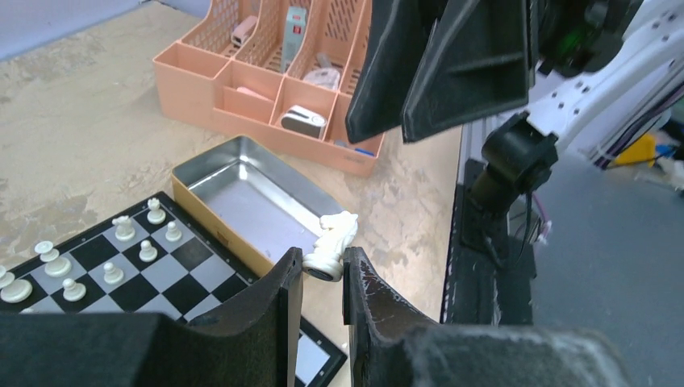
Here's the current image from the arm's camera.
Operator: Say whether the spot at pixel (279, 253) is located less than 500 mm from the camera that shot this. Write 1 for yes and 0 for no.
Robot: 1
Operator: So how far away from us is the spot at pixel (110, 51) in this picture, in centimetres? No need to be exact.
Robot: 58 cm
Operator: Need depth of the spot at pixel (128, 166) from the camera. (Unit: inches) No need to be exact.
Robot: 17 in
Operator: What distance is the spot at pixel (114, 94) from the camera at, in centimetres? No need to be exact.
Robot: 52 cm
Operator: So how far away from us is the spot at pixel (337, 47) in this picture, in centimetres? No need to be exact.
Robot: 70 cm
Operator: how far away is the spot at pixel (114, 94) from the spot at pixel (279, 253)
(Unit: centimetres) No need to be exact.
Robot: 37 cm
